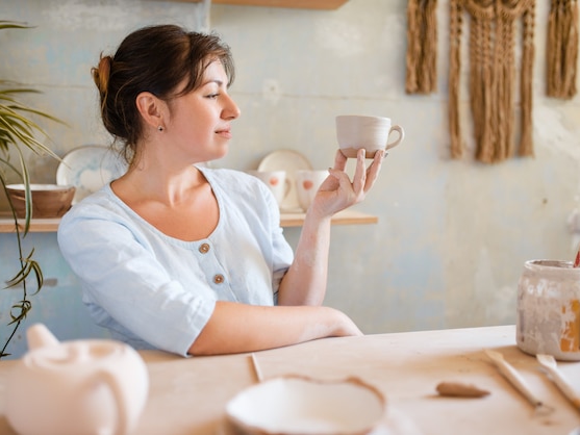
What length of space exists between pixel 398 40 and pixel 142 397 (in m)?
2.07

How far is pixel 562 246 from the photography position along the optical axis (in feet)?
8.93

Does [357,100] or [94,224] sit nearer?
[94,224]

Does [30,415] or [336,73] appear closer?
[30,415]

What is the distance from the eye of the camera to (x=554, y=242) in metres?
2.71

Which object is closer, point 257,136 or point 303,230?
point 303,230

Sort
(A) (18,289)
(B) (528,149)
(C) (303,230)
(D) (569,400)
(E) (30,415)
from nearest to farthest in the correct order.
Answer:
(E) (30,415) < (D) (569,400) < (C) (303,230) < (A) (18,289) < (B) (528,149)

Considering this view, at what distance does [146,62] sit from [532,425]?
1.12m

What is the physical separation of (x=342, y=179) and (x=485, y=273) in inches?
60.1

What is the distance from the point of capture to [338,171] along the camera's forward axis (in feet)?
4.64

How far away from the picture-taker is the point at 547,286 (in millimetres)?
1010

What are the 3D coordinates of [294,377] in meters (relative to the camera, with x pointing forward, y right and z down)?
(0.80, 0.01, 0.22)

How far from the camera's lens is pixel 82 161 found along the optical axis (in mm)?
2145

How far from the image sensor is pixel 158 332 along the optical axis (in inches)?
41.6

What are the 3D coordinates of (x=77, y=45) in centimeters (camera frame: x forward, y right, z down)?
(215, -78, -63)

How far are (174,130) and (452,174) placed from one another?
1506 mm

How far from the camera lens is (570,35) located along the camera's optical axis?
2.56m

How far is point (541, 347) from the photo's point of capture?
103 centimetres

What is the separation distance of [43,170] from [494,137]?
1.84m

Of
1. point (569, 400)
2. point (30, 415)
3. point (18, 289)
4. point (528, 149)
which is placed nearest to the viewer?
point (30, 415)

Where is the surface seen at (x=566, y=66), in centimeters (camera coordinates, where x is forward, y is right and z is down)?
(258, 122, -67)

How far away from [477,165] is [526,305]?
1.65 meters

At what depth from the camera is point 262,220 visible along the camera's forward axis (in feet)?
5.11
